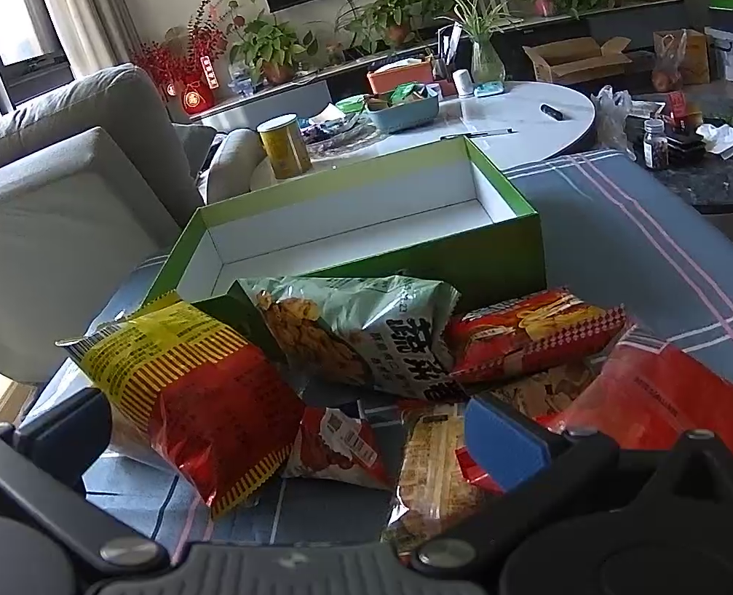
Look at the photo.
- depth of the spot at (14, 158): 62cm
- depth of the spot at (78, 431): 10cm
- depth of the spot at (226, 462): 24cm
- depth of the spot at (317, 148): 118cm
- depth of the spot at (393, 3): 223cm
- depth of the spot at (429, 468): 24cm
